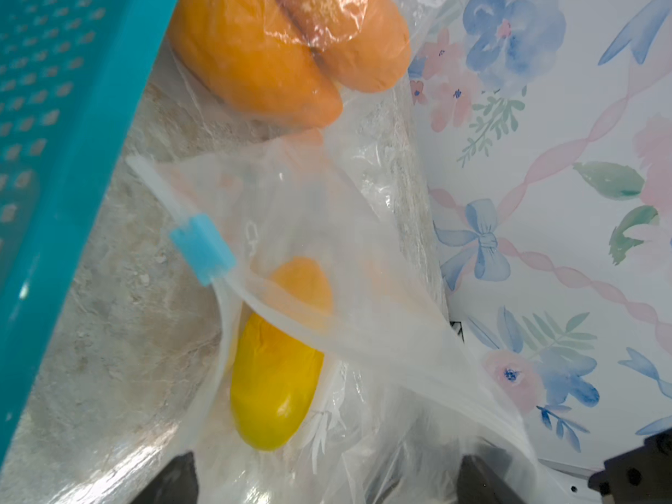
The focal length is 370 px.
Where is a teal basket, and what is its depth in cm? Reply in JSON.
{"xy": [22, 20], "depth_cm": 15.6}
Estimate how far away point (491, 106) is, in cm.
59.1
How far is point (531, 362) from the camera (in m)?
0.680
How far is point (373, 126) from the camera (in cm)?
47.6
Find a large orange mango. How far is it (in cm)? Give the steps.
Location: (236, 41)
Edges: (200, 79), (288, 18)
Size in the image = √((288 - 200)² + (79 - 18)²) = 107 px
Real size ≈ 6.4 cm
Distance = focal length · real size / size in the image = 370 · 6.4 / 107 = 22.1 cm
